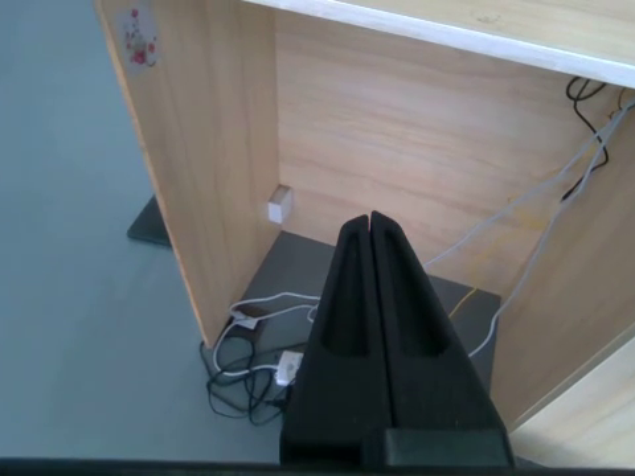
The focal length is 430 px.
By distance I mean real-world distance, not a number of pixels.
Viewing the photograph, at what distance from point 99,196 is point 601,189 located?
1458 mm

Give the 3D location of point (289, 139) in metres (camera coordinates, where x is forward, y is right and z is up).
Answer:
(1.177, -0.072, 0.262)

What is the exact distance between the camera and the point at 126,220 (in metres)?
1.453

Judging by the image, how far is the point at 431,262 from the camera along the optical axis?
1325 millimetres

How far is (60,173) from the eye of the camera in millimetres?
1578

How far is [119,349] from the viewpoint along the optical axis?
1.181 meters

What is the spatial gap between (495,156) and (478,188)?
10.3cm

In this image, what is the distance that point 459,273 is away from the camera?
4.339ft

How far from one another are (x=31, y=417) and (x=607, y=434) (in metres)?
1.263

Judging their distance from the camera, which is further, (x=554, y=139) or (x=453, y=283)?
(x=453, y=283)

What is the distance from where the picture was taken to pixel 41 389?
1.110 meters

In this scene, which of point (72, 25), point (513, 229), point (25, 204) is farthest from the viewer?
point (72, 25)

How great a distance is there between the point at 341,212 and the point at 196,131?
595mm

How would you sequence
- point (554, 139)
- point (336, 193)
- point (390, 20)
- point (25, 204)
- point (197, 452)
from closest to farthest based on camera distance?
1. point (390, 20)
2. point (554, 139)
3. point (197, 452)
4. point (336, 193)
5. point (25, 204)

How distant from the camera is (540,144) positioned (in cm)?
94.2

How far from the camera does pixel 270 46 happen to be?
3.231 feet

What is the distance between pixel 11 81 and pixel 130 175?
0.811m

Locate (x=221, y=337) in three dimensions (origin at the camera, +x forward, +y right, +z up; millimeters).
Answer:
(1209, -259, -275)

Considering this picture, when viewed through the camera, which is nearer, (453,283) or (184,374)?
(184,374)

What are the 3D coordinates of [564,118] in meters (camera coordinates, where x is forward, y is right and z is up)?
(0.883, 0.513, 0.248)

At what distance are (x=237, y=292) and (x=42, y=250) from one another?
63.5 cm

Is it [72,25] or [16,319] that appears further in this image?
[72,25]

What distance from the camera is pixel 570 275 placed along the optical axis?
33.92 inches
